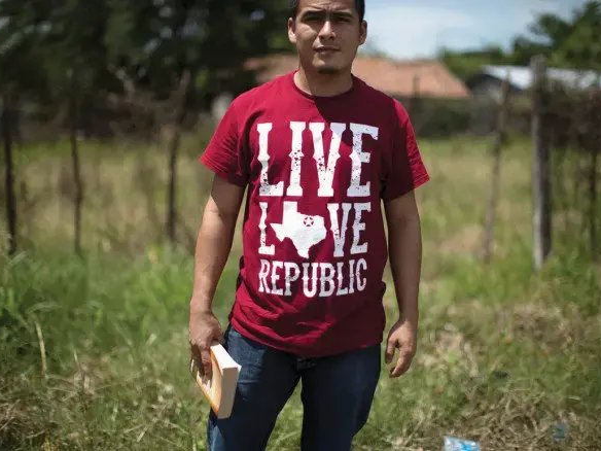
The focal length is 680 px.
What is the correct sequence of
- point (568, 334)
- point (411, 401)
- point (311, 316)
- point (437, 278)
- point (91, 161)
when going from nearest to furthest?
point (311, 316), point (411, 401), point (568, 334), point (437, 278), point (91, 161)

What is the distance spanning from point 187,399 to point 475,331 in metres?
1.66

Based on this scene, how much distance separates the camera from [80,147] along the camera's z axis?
763cm

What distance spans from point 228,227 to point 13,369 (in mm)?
1620

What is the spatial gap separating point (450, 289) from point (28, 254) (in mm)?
2868

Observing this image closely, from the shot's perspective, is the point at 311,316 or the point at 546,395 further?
the point at 546,395

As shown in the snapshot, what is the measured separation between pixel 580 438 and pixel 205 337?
165 cm

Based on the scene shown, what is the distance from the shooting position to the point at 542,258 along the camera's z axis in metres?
4.81

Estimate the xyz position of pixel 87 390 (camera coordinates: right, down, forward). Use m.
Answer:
(-0.87, 0.67, 2.77)

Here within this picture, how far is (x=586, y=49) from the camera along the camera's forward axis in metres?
4.63

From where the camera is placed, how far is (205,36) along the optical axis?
353 inches

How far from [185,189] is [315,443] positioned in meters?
7.96

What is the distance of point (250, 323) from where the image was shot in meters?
1.64

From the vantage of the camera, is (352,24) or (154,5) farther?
(154,5)

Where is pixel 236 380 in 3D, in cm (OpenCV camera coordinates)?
(-15, 35, 153)

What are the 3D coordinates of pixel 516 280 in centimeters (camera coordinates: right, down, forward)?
(144, 37, 450)

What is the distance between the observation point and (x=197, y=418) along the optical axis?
270 centimetres

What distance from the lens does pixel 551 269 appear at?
4.30 m

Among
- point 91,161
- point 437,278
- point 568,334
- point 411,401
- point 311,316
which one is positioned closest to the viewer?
point 311,316

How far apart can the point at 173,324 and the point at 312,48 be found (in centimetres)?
253

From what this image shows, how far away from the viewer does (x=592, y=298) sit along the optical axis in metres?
3.62

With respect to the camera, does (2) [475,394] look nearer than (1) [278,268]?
No

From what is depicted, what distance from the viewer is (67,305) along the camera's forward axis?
147 inches
